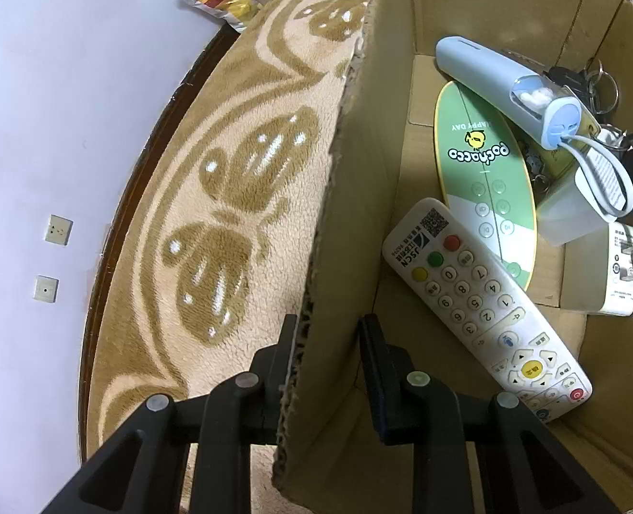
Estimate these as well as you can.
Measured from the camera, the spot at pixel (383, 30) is 8.1 cm away.
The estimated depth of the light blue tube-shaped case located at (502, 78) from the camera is 10.7 cm.
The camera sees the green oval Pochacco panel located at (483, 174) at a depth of 14.6 cm.
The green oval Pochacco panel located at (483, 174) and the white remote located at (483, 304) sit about 7.6 cm from each other.
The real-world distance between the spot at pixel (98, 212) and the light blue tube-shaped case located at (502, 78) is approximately 111.6 cm.
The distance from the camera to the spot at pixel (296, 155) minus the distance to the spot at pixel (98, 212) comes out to -61.0 cm.
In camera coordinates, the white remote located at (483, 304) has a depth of 12.3 cm.
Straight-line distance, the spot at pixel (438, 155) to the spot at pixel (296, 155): 10.3 cm.
